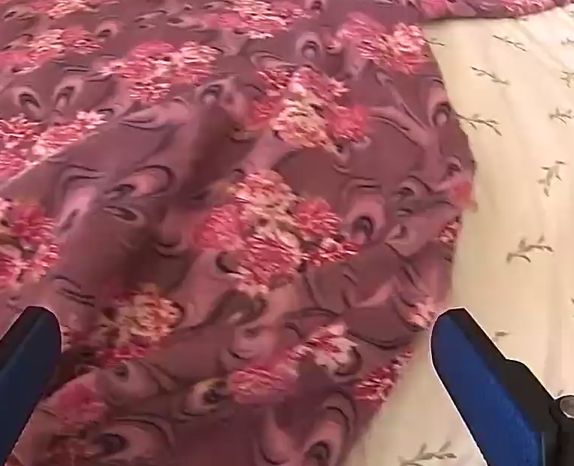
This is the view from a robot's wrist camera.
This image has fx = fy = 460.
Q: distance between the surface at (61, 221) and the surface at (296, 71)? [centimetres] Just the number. 14.6
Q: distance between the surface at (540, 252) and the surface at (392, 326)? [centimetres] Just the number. 9.8
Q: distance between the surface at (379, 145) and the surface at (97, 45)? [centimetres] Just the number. 18.5
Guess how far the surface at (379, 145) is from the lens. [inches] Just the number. 8.5
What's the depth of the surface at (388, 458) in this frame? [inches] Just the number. 6.6
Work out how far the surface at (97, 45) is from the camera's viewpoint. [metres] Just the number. 0.257
